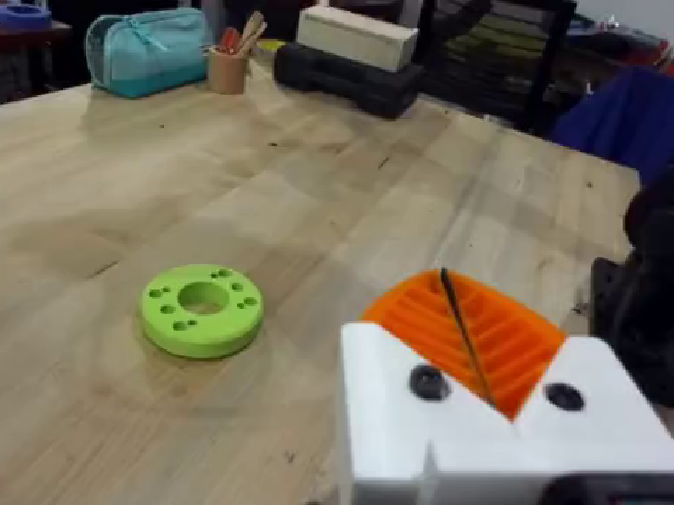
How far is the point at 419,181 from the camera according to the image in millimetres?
668

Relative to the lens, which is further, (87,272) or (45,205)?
(45,205)

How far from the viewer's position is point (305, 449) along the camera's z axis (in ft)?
1.006

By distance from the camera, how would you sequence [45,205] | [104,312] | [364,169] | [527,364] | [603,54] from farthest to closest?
[603,54]
[364,169]
[45,205]
[104,312]
[527,364]

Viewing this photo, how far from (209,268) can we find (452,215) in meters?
0.321

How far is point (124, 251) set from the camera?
0.424m

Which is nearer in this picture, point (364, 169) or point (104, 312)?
point (104, 312)

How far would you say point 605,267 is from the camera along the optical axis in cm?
56.3

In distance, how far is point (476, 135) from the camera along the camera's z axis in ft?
2.852

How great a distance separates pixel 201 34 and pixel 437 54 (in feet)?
3.068

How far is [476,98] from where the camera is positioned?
1.542m

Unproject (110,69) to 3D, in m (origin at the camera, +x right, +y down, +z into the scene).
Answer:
(-0.302, -0.244, 0.672)

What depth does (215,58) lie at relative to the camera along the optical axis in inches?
29.76

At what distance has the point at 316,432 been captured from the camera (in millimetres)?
318

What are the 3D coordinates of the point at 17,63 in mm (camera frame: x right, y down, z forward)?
(-1502, -888, 2355)

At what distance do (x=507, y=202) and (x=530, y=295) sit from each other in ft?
0.675

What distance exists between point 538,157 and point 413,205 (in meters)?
0.344

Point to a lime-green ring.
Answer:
(202, 307)
